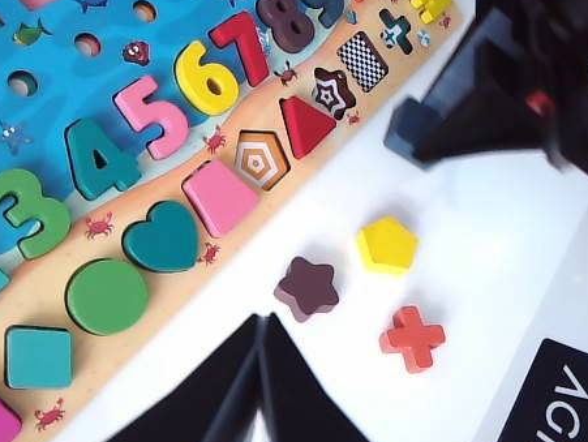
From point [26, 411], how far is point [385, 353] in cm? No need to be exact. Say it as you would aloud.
eighteen centimetres
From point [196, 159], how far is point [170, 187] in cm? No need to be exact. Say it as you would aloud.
two centimetres
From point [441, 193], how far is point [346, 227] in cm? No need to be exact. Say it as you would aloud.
eight centimetres
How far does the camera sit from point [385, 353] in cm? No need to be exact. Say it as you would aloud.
thirty-two centimetres
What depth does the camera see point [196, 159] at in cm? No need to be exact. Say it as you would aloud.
thirty-two centimetres
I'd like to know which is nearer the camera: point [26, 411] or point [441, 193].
point [26, 411]
